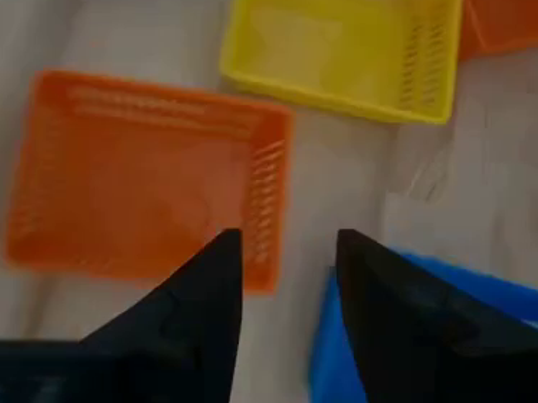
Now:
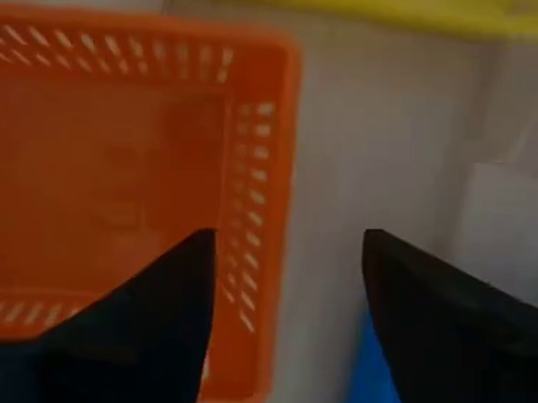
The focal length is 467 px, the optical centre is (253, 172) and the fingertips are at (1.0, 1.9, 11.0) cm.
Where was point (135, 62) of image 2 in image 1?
[209, 121]
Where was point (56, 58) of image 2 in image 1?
[169, 117]
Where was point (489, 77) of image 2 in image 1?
[393, 144]
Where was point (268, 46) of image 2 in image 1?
[277, 112]
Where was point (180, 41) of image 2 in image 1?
[232, 110]
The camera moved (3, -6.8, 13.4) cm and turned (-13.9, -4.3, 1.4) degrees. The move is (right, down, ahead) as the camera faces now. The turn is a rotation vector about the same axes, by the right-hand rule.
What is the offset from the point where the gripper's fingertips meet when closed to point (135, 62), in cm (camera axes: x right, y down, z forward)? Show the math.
Same point in image 1: (209, 121)
Lens distortion: small
Corrected for the turn = (209, 121) rotated by (13.9, 4.3, -1.4) degrees = (240, 2)
Shift in x = 240 - 135 = 105 px
Pixels from centre = 240 - 253 = -13 px
Depth = (focal length * move right - pixels from centre * move ahead) / shift = (467 * 3 - (-13) * 13.4) / 105 = (1401 - (-174.2)) / 105 = 1575.2 / 105 = 15.0 cm
Right of the camera = (x - centre x) * depth / focal length = (135 - 253) * 15.0 / 467 = -3.8 cm
Down from the camera = (y - centre y) * depth / focal length = (62 - 172) * 15.0 / 467 = -3.5 cm
From the fingertips = (right, down, depth) - fingertips = (-3.8, -3.5, 15.0) - (1.0, 1.9, 11.0) = (-4.8, -5.4, 4.0) cm
Would the fingertips close on that exact spot? no
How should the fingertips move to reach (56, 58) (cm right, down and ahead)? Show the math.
Same point in image 1: (169, 117)
Lens distortion: small
Corrected for the turn = (169, 117) rotated by (13.9, 4.3, -1.4) degrees = (198, -1)
Shift in x = 198 - 56 = 142 px
Pixels from centre = 198 - 253 = -55 px
Depth = (focal length * move right - pixels from centre * move ahead) / shift = (467 * 3 - (-55) * 13.4) / 142 = (1401 - (-737)) / 142 = 2138 / 142 = 15.1 cm
Right of the camera = (x - centre x) * depth / focal length = (56 - 253) * 15.1 / 467 = -6.4 cm
Down from the camera = (y - centre y) * depth / focal length = (58 - 172) * 15.1 / 467 = -3.7 cm
From the fingertips = (right, down, depth) - fingertips = (-6.4, -3.7, 15.1) - (1.0, 1.9, 11.0) = (-7.4, -5.6, 4.1) cm
Would the fingertips close on that exact spot? no
